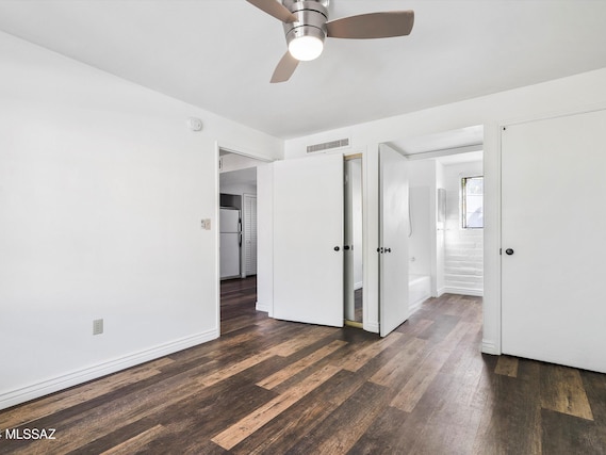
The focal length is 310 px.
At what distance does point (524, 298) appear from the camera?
106 inches

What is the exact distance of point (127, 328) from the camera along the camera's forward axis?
103 inches

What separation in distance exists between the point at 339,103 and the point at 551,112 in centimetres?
182

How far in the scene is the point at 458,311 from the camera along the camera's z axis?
13.9 ft

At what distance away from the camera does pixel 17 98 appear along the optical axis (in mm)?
2082

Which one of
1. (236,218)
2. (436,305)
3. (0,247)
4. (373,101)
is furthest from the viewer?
(236,218)

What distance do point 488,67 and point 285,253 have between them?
9.13ft

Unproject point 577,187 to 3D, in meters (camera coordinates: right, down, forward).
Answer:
(2.23, -0.33, 2.49)

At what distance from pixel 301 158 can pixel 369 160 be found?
0.88 m

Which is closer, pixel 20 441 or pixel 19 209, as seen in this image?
pixel 20 441

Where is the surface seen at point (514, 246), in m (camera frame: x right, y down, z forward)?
(1.89, 0.17, 2.74)

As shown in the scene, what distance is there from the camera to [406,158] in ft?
13.3

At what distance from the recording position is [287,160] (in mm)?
3992

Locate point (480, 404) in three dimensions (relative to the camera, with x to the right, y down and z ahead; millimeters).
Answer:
(1172, 1163, 2019)

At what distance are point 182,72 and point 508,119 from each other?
285cm

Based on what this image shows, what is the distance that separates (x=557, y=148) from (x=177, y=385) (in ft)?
11.8

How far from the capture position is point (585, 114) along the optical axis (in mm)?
2468

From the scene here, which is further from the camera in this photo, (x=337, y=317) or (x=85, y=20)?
(x=337, y=317)

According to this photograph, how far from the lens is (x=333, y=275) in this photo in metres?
3.63

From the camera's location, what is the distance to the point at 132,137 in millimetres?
2671

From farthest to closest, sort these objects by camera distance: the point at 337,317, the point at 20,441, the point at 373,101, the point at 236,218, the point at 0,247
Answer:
the point at 236,218 → the point at 337,317 → the point at 373,101 → the point at 0,247 → the point at 20,441

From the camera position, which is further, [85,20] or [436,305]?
[436,305]

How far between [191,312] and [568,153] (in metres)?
3.67
